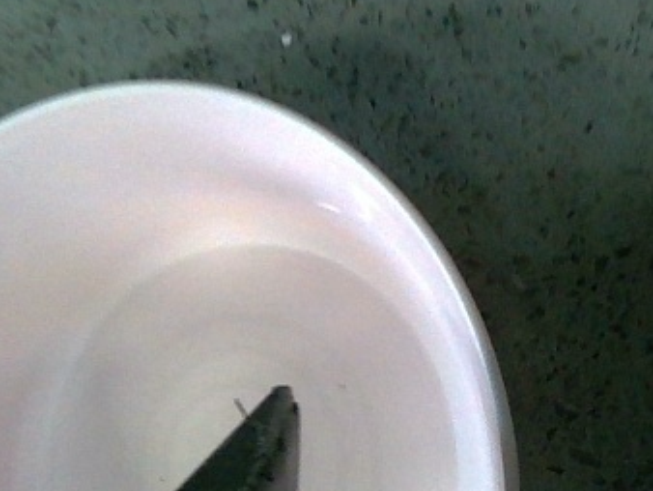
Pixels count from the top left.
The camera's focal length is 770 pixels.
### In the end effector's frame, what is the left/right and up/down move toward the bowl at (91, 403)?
7.2 centimetres to the left and 3.4 centimetres down

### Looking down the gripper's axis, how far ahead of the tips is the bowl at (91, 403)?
3.8 centimetres

